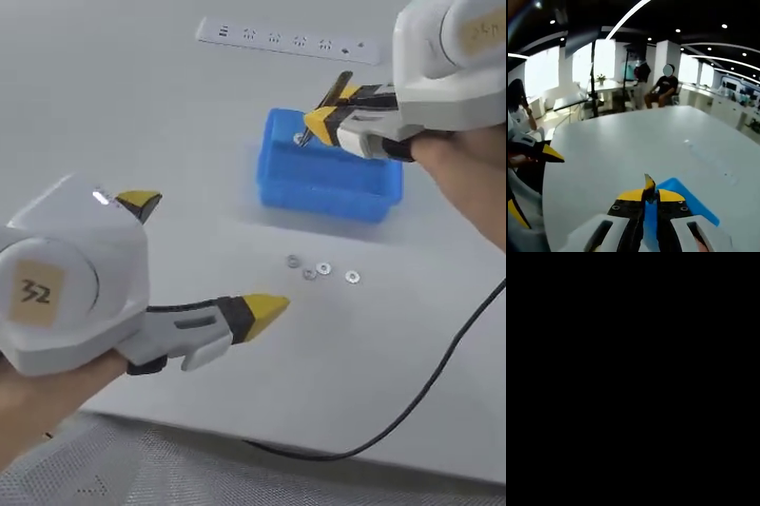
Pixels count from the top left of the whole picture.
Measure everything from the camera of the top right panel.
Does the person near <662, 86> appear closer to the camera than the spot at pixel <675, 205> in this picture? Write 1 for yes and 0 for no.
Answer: 0
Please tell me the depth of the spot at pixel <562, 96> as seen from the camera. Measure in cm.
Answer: The distance from the camera to the spot at pixel <562, 96> is 323.8 centimeters.
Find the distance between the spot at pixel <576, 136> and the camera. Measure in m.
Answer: In this image, the depth of the spot at pixel <576, 136> is roughly 0.502 meters.
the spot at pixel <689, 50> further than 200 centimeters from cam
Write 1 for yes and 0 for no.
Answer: 1
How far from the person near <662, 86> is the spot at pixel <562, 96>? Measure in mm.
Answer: The straight-line distance between the spot at pixel <562, 96> and the person near <662, 86> is 3301 millimeters.
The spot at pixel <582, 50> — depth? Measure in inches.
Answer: The spot at pixel <582, 50> lies at roughly 112.5 inches from the camera.
